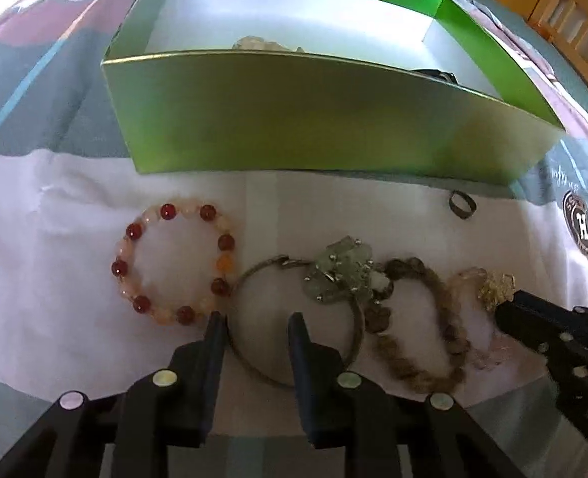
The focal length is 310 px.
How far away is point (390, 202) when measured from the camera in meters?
0.170

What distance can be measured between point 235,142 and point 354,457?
130 mm

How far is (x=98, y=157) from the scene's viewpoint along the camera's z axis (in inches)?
5.64

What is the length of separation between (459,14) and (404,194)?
0.744 feet

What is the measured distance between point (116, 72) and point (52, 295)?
10.2cm

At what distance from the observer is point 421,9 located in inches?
9.57

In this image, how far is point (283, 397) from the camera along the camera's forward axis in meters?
0.116

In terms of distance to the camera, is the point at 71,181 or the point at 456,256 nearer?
the point at 71,181

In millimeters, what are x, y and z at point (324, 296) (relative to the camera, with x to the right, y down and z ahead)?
(14, 26, 138)

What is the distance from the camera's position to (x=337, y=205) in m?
0.161

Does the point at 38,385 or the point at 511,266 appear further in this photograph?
the point at 511,266

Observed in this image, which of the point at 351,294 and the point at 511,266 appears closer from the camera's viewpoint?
the point at 351,294

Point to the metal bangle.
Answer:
(358, 329)

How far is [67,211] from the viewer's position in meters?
0.126

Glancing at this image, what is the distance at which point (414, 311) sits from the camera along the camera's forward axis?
0.144 metres

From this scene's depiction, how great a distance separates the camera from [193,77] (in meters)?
0.098

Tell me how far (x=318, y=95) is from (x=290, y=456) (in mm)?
149

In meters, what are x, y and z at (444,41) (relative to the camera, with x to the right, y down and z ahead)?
(0.167, -0.206, 0.251)
